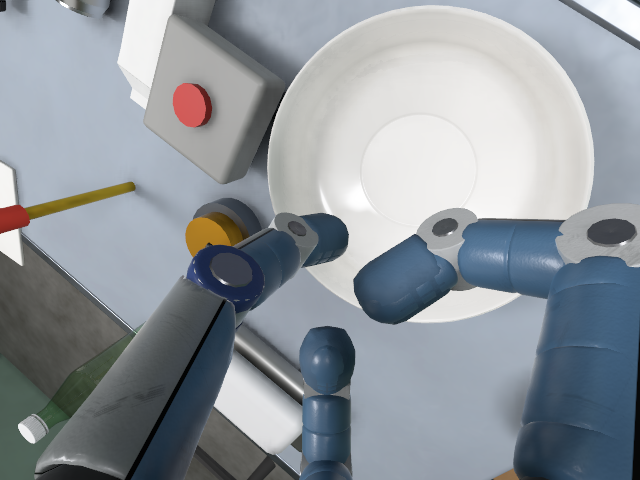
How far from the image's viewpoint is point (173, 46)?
365 millimetres

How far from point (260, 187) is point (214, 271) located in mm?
405

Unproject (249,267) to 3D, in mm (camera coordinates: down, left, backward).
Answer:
(7, 17, -86)

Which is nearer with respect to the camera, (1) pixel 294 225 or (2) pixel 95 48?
(1) pixel 294 225

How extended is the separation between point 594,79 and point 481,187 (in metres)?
0.123

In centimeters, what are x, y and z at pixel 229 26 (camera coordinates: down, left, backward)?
(-24.9, 10.5, -41.1)

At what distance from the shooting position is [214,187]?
504 millimetres

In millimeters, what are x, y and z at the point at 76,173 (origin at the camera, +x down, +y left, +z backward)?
(-115, 423, -613)

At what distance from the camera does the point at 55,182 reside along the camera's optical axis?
646 millimetres

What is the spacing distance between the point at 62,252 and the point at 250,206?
489 mm

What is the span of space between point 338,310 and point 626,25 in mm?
407

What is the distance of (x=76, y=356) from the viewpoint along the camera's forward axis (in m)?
2.705

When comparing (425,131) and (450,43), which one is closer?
(450,43)

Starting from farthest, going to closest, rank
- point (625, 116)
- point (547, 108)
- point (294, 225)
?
point (625, 116) > point (547, 108) > point (294, 225)

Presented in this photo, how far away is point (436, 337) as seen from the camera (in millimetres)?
449

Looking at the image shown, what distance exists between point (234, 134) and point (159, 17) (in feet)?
0.490

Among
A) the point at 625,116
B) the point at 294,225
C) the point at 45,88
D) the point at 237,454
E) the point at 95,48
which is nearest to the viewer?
the point at 294,225

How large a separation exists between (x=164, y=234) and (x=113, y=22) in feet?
0.993

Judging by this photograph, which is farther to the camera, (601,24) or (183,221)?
(183,221)

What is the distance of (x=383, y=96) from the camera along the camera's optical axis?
355 millimetres

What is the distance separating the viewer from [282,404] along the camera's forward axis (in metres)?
0.515

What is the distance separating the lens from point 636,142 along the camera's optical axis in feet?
1.000

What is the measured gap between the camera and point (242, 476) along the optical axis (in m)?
2.373
